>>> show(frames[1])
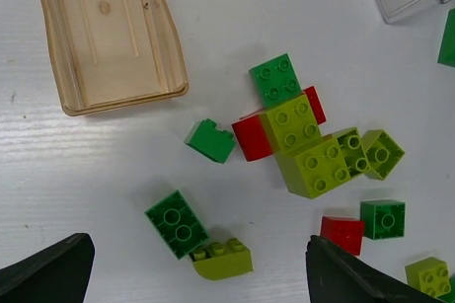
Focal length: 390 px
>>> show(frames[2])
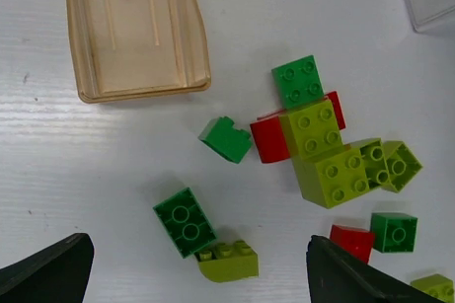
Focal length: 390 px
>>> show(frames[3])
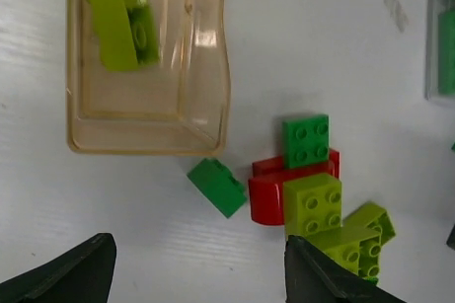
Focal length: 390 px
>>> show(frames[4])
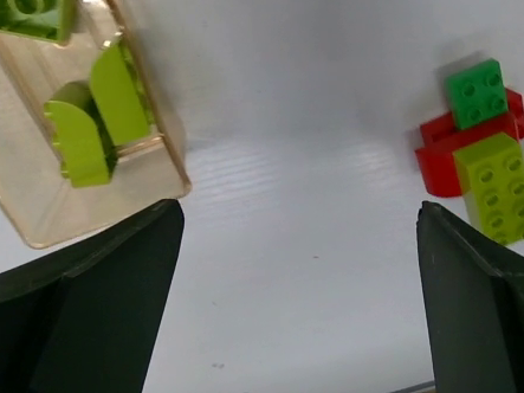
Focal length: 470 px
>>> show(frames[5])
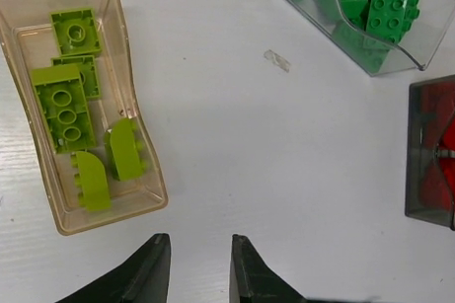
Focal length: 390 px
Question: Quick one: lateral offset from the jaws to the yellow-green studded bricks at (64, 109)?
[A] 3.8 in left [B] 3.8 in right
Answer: A

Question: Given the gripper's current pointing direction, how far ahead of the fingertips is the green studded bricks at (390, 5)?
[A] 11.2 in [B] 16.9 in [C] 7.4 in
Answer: A

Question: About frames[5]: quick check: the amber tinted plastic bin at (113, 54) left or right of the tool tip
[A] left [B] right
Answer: A

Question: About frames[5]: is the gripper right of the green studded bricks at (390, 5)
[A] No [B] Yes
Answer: A

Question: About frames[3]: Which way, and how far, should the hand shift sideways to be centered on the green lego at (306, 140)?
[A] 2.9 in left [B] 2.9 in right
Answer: B

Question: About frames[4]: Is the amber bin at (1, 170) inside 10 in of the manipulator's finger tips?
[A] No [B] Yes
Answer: B

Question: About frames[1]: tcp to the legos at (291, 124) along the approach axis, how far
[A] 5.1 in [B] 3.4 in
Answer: A

